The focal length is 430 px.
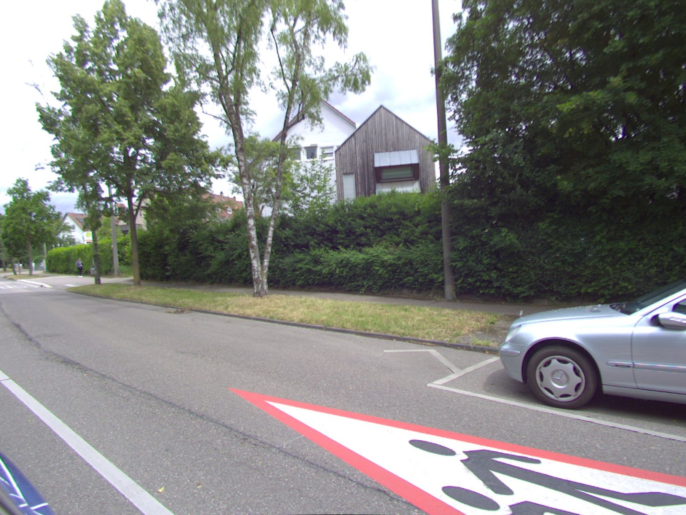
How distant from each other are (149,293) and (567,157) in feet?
52.6

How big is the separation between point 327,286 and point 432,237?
4.86 m

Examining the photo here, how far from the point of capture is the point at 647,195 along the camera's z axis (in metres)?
9.16

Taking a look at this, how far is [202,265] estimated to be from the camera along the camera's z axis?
2268 centimetres

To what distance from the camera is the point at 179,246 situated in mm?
25274

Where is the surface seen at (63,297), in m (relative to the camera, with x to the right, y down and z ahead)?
(-13.47, 1.89, 20.67)

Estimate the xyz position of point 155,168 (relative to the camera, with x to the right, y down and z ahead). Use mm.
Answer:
(-9267, -4288, 21137)

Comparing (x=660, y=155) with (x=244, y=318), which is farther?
(x=244, y=318)

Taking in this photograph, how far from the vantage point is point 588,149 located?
33.1 feet

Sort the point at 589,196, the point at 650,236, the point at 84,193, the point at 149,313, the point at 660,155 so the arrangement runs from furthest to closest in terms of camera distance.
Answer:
the point at 84,193 → the point at 149,313 → the point at 589,196 → the point at 650,236 → the point at 660,155

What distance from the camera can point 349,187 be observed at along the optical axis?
81.6 feet

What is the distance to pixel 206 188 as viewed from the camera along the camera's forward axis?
22756mm

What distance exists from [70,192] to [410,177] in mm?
17624

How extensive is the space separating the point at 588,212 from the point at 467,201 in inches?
108

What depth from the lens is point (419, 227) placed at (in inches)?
558

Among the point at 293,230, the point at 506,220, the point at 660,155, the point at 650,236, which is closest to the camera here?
the point at 660,155

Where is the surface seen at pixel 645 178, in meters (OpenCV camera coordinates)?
(5.88, -1.48, 8.27)

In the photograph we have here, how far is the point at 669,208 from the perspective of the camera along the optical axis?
8804 mm

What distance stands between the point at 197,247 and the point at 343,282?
1147cm

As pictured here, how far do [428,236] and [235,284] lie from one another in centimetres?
1102

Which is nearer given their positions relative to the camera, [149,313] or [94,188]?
[149,313]

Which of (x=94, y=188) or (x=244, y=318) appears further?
(x=94, y=188)

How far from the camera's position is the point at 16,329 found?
10.2 meters
